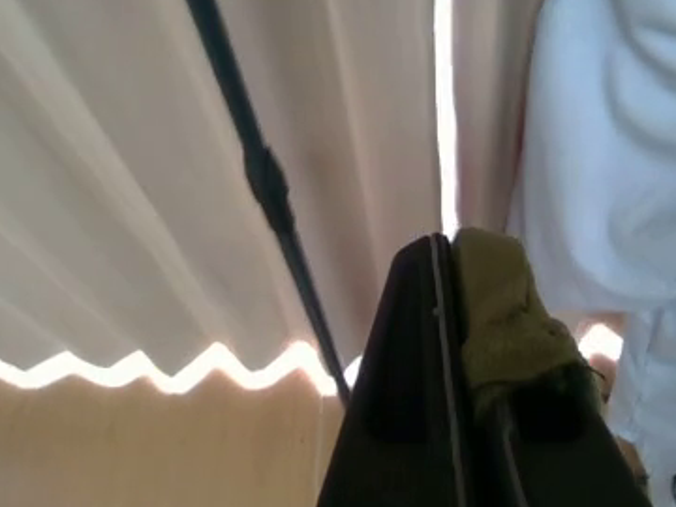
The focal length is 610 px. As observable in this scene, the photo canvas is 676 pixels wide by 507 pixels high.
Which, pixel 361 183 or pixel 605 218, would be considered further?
pixel 361 183

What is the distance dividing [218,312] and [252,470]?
389 millimetres

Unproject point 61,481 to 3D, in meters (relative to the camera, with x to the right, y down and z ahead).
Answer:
(-0.600, 0.500, 1.378)

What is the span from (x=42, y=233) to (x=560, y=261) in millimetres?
790

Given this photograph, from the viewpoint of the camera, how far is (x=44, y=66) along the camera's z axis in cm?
70.5

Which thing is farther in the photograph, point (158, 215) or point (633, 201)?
point (158, 215)

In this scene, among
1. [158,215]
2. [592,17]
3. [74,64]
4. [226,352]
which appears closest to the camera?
[592,17]

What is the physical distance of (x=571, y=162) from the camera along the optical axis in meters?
0.64

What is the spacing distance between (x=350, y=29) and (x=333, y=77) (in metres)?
0.08

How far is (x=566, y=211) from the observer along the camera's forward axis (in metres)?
0.67

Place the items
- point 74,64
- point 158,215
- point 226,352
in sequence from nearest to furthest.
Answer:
point 74,64 < point 158,215 < point 226,352

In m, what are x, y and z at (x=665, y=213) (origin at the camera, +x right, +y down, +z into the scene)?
(0.322, -0.040, 0.573)

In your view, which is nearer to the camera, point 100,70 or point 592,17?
point 592,17

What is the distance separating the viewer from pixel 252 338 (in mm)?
1276

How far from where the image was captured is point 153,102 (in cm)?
75.9

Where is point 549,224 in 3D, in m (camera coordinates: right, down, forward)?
(0.252, -0.035, 0.713)

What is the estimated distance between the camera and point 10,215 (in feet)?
3.22

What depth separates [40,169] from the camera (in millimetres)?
900

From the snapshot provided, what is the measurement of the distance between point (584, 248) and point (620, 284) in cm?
5.6

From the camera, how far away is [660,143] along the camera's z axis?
549mm

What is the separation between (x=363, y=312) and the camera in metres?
1.18

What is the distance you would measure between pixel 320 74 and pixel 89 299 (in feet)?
2.32

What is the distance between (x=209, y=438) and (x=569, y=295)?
91.3cm
